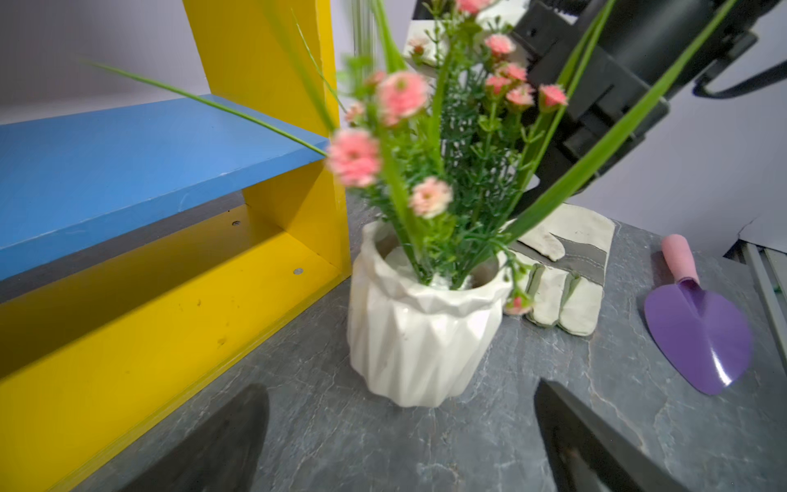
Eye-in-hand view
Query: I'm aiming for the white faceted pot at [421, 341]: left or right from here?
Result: Right.
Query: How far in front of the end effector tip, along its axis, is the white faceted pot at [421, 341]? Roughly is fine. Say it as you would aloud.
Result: Three centimetres.
